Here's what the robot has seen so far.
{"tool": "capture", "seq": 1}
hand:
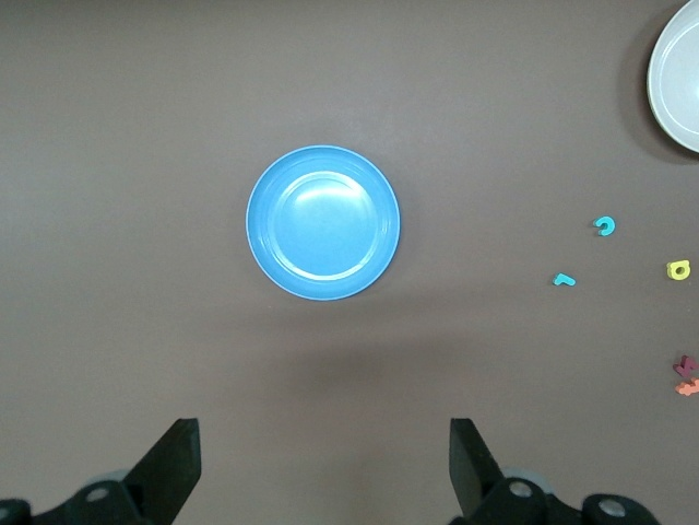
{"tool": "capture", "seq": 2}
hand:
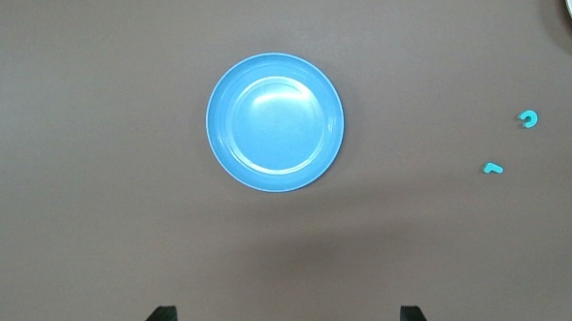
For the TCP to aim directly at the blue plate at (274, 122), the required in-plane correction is 1.9in to the left and 3.9in up.
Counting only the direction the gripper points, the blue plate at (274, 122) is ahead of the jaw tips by 15.8in.
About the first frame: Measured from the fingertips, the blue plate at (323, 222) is 16.3in away.
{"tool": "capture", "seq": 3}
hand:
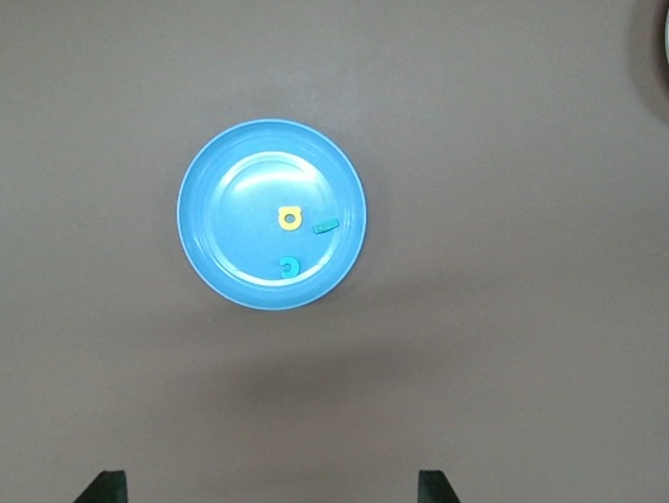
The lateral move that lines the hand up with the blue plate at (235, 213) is 2.6in to the left.
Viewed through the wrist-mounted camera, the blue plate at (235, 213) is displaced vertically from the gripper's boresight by 4.6in up.
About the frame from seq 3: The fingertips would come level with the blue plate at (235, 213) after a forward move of 14.9in.
